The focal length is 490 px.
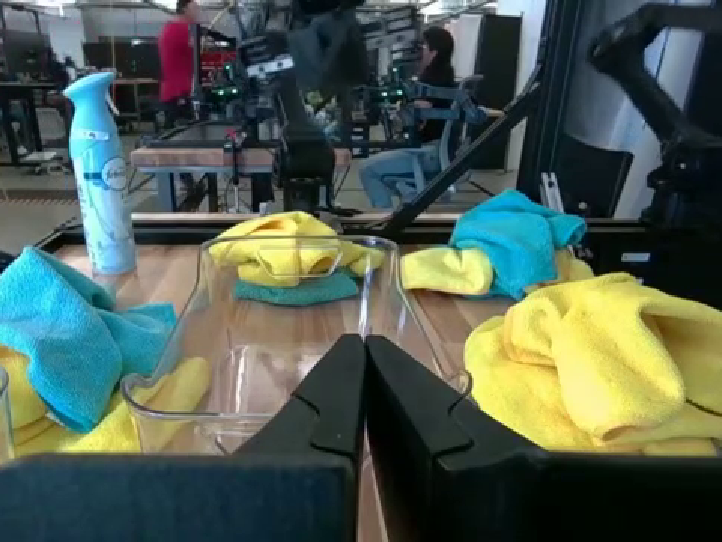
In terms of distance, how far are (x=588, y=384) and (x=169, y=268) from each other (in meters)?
0.52

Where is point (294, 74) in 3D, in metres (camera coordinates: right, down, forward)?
(-0.073, -0.212, 0.522)

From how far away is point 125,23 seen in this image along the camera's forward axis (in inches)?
163.72

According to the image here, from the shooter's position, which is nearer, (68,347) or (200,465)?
(200,465)

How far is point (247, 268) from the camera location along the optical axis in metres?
0.56

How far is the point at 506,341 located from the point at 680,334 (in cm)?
11.2

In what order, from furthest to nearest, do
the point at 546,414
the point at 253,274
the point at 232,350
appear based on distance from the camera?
1. the point at 253,274
2. the point at 232,350
3. the point at 546,414

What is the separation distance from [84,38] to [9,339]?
16.425 ft

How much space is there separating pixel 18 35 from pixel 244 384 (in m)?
5.43

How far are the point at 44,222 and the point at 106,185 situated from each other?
12.473ft

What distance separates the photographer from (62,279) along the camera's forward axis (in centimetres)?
36.6

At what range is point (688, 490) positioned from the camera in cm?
3.7

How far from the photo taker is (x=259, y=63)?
1.619 feet

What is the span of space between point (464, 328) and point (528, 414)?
0.20 m

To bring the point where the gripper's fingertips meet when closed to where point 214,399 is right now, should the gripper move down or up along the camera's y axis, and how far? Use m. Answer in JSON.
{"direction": "down", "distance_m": 0.083}

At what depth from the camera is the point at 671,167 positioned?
807 mm

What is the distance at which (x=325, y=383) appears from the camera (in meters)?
0.08

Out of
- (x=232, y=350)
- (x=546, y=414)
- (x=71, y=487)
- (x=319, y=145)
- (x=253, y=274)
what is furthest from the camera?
(x=319, y=145)

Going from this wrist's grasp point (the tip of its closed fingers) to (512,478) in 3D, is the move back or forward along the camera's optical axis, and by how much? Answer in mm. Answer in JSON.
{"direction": "back", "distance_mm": 67}

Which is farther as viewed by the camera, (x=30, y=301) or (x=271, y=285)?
(x=271, y=285)

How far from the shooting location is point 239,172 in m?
1.80

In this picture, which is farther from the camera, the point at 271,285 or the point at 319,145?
the point at 319,145

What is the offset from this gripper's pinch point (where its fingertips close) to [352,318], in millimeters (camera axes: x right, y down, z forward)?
(-12, 31, 414)

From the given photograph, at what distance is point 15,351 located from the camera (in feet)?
1.02

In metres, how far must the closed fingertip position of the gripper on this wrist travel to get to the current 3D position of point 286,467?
0.07

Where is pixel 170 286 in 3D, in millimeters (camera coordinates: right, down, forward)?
(-233, 19, 579)

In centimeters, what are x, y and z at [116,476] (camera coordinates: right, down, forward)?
(-1.7, 1.5, 3.3)
